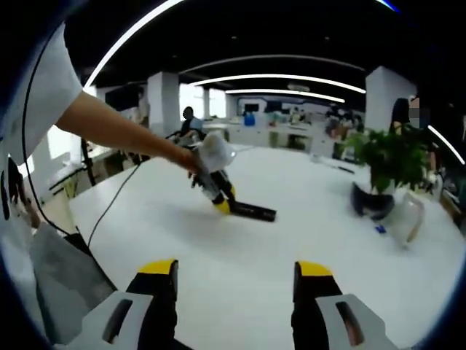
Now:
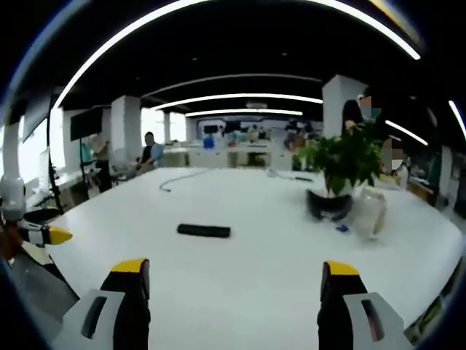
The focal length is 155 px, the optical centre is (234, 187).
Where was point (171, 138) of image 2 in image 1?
[210, 113]
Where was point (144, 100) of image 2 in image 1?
[182, 77]
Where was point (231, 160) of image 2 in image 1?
[272, 140]
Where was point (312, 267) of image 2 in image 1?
[349, 265]
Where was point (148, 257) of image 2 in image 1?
[186, 236]
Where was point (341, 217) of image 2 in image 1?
[381, 217]
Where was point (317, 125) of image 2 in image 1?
[358, 115]
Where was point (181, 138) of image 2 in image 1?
[221, 114]
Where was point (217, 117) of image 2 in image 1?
[258, 95]
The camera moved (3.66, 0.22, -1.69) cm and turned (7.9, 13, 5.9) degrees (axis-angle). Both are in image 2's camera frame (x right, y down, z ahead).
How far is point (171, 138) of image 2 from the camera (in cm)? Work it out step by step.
Same point in image 1: (210, 113)
Lens distortion: too large to triangulate
Depth ≈ 509.2 cm
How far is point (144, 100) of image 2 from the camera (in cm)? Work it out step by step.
Same point in image 1: (182, 77)
Lens distortion: too large to triangulate
Depth ≈ 369.5 cm
